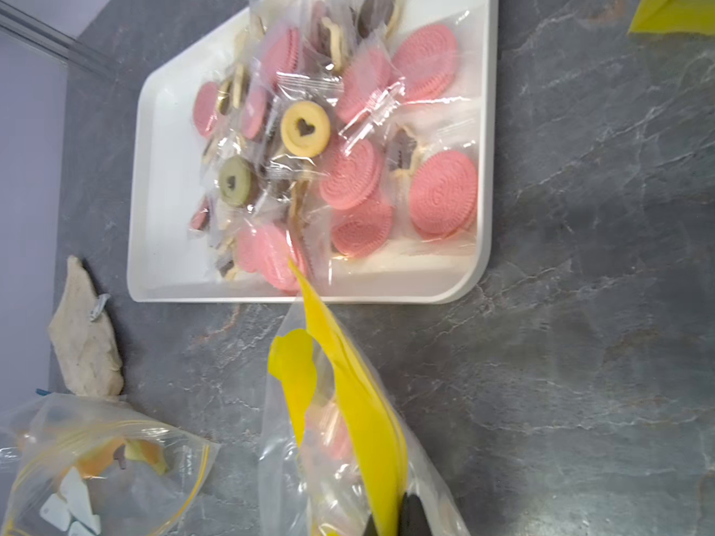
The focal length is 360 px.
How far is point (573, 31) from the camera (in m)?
0.184
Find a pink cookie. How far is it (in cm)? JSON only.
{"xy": [441, 196], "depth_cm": 20.0}
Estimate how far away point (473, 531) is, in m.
0.200
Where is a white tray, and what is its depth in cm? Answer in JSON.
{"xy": [171, 271], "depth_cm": 38.1}
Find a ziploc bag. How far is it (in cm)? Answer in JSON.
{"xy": [114, 471], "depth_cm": 35.8}
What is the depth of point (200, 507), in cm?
33.9
